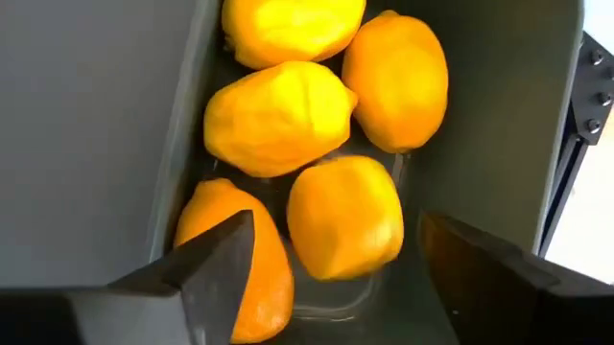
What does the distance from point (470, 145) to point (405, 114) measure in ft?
0.128

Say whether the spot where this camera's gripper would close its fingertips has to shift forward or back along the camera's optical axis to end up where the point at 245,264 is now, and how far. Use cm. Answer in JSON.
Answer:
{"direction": "back", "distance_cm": 1.8}

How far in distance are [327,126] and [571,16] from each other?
111 mm

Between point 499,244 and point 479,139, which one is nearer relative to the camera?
point 499,244

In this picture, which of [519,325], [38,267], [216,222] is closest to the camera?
[519,325]

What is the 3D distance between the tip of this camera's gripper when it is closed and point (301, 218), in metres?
0.045

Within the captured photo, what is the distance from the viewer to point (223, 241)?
79 mm

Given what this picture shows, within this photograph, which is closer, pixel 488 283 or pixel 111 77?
pixel 488 283

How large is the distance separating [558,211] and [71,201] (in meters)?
0.305

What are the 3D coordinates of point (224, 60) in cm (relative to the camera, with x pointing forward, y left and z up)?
(16.2, 4.3, 5.8)

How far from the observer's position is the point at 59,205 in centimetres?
15.7

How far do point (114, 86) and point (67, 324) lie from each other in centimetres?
15.6

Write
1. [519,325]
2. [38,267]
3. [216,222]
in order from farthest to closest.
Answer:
[38,267], [216,222], [519,325]

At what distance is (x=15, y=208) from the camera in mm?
152

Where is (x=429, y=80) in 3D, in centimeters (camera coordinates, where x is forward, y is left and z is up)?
(15.4, -6.0, 4.5)

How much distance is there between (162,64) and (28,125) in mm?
70

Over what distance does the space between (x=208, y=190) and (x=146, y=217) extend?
0.182 ft

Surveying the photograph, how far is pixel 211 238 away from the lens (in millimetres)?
82

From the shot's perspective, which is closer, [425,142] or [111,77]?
[111,77]

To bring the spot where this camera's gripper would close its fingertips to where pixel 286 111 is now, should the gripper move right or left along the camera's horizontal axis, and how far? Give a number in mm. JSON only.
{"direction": "left", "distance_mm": 20}

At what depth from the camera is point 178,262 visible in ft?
0.225

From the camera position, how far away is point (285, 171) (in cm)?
15.0

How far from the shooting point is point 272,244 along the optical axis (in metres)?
0.141

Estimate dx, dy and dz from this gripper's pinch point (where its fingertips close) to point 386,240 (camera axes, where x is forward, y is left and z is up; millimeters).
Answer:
(39, -27, -14)

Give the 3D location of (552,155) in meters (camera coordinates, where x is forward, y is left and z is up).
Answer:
(0.134, -0.106, 0.007)

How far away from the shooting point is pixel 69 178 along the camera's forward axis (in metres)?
0.158

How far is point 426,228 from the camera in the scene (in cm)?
10.4
